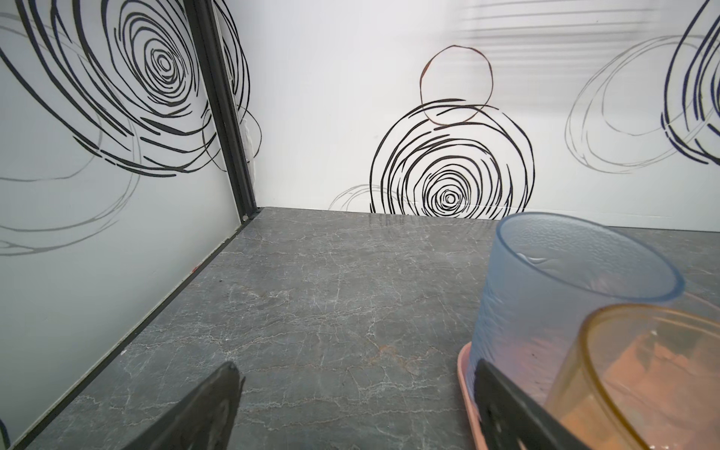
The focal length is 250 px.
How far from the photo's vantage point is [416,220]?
474mm

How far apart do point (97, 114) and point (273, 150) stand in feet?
0.907

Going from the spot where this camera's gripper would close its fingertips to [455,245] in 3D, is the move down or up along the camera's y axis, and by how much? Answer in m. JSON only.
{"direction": "up", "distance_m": 0.025}

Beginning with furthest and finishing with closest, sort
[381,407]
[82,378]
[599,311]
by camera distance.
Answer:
[82,378] > [381,407] > [599,311]

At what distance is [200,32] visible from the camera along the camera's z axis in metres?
0.412

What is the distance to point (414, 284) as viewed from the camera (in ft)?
1.088

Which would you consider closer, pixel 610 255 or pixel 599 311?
pixel 599 311

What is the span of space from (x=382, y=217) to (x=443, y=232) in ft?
0.379

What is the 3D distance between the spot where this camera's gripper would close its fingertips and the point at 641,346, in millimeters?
124

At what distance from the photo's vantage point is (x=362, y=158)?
1.684ft

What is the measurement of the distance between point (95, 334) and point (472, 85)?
2.052 ft

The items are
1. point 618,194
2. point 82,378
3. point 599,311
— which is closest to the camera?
point 599,311

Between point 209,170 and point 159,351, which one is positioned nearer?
point 159,351

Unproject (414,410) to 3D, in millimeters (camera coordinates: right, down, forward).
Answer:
(46, 140, 207)

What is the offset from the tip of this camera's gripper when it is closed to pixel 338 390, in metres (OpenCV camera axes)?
(-0.016, 0.082, 0.127)

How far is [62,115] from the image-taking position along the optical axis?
0.844ft

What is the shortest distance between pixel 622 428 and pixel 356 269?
0.297 metres

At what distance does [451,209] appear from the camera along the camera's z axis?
0.528 metres

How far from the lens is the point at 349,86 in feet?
1.521

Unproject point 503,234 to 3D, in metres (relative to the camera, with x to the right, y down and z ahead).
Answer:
(0.097, 0.004, 0.168)

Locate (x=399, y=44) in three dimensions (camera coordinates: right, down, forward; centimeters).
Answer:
(6.9, -28.9, 42.3)

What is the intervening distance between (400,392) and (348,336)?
0.235 ft

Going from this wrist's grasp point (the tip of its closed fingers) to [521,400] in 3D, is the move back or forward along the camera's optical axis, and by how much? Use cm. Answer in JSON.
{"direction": "back", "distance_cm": 2.3}

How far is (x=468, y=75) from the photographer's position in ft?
1.407

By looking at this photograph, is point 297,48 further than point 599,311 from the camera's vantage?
Yes

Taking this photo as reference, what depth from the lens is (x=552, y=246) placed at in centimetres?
18.0

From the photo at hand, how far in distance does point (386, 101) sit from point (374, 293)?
33.2 cm
